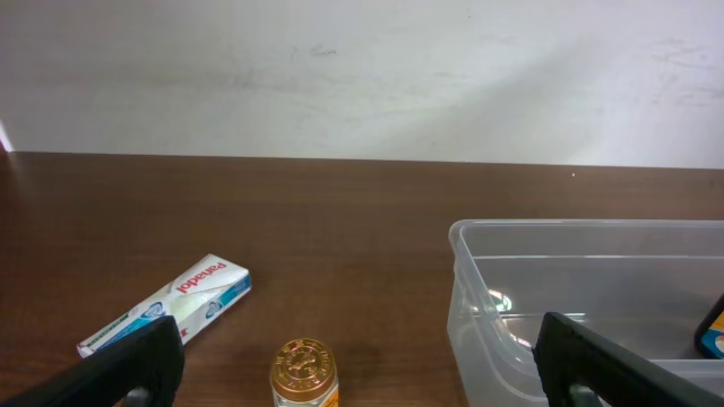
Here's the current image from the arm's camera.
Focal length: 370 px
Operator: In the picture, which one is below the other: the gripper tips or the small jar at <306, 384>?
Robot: The small jar at <306, 384>.
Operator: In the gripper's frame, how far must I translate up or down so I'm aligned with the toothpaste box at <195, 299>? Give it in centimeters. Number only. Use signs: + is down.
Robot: 12.9
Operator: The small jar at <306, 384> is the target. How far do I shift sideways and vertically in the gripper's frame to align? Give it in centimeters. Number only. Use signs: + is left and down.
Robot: [3.3, 11.8]
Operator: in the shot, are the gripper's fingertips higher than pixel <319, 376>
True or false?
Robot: True.
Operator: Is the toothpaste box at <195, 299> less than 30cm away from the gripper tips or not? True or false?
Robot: True.
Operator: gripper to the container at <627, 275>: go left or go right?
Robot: right
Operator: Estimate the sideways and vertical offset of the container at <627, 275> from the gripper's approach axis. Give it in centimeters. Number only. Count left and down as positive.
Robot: [-22.7, 12.1]
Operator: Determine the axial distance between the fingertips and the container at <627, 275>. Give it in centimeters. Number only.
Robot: 18.5
